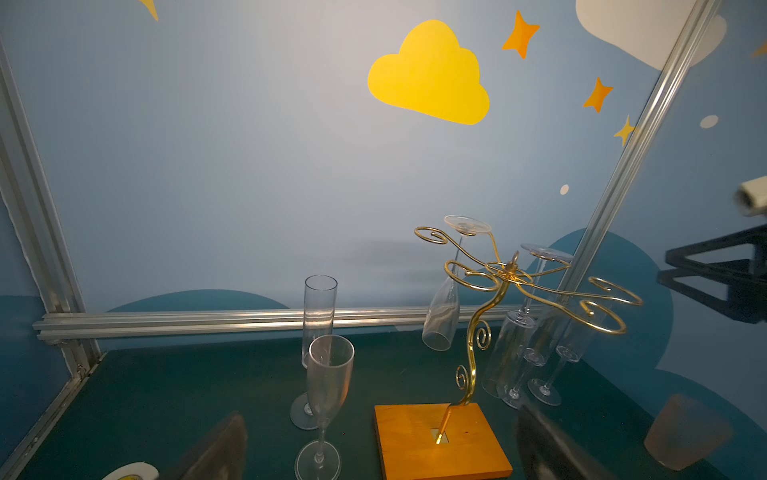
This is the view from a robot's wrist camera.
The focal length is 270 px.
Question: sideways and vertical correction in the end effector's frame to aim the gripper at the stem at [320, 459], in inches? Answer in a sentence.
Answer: The alignment correction needed for the stem at [320, 459] in the tool frame is 3.3 inches left and 13.1 inches down.

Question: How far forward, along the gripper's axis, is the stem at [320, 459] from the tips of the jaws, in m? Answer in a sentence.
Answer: The approach depth from the fingertips to the stem at [320, 459] is about 0.169 meters.

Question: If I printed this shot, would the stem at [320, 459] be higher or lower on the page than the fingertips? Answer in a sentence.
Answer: The stem at [320, 459] is lower in the shot.

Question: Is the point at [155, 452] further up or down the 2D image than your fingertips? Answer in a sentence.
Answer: In the 2D image, the point at [155, 452] appears further down.

